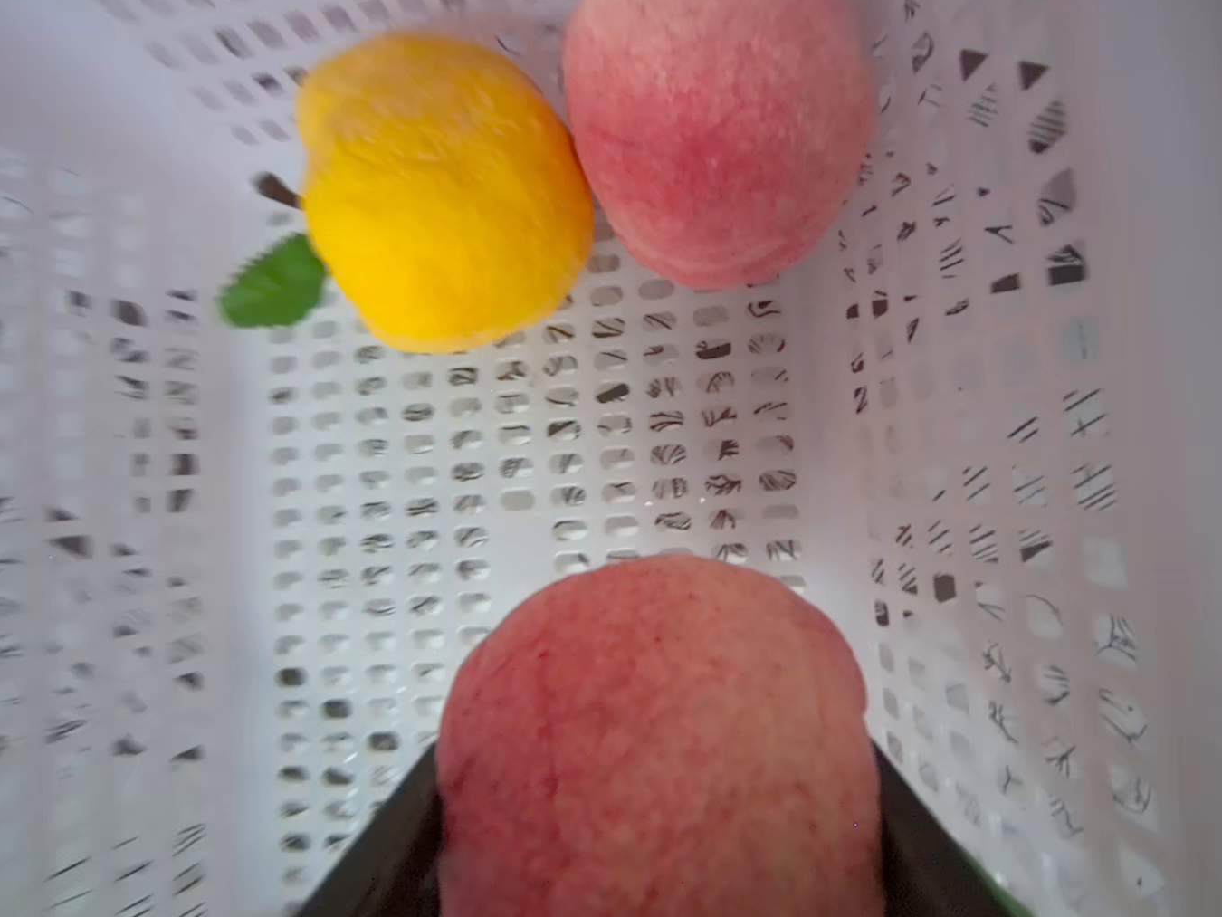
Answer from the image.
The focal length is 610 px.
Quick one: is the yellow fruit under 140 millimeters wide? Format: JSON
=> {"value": true}
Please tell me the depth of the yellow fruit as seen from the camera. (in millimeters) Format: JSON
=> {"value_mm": 129}
